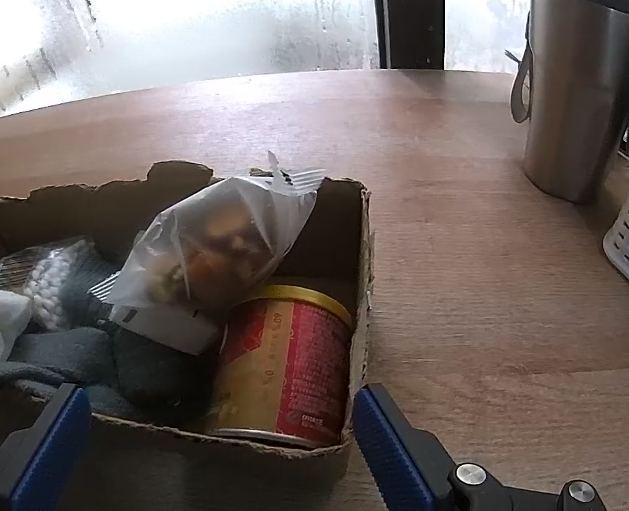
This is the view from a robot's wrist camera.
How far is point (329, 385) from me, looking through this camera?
15.4 cm

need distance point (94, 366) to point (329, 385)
10.4 cm

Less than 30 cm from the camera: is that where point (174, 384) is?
Yes

